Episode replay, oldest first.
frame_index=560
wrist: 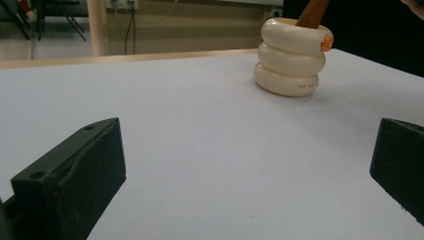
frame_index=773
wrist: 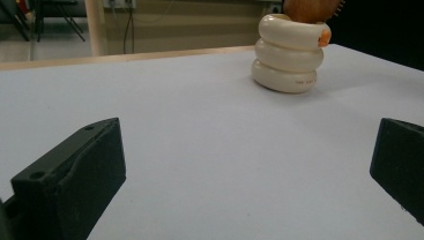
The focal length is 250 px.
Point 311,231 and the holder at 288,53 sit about 24.2 centimetres from each other.
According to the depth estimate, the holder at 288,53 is 34.1 centimetres from the camera.
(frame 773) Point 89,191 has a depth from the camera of 7.1 centimetres.
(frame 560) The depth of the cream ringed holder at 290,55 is 34.3 centimetres.
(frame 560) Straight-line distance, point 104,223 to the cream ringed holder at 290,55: 29.7 centimetres.
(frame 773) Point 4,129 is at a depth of 24.1 centimetres.
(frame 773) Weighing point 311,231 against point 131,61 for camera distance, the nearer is point 311,231.
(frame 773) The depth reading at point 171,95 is 33.5 centimetres.
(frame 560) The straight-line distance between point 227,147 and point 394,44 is 97.4 centimetres.
